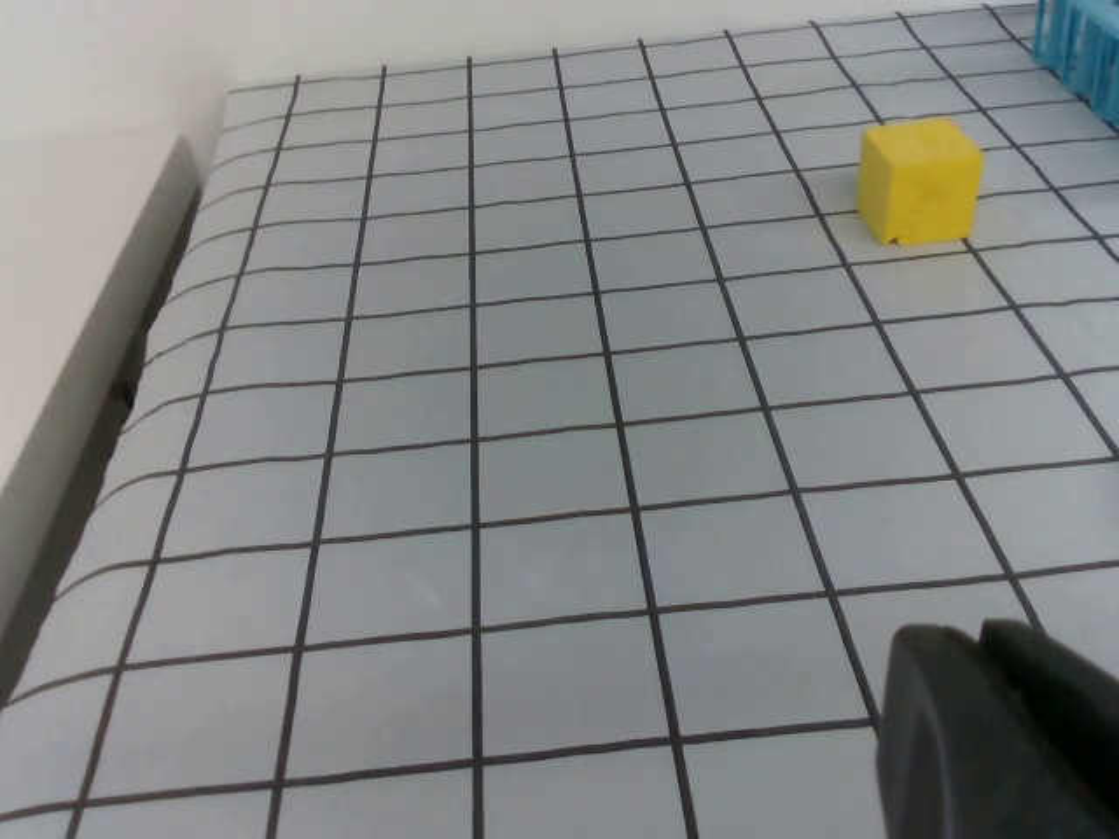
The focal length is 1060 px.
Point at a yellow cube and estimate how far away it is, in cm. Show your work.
Pixel: (918, 166)
Opposite edges: (919, 121), (919, 242)
Size in pixels = 242 - 121 = 121 px
Actual size: about 4.8 cm
Depth = focal length * actual size / size in pixels = 1060 * 4.8 / 121 = 42.0 cm
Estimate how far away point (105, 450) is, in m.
0.479
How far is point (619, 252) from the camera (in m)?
0.444
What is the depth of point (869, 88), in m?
0.552
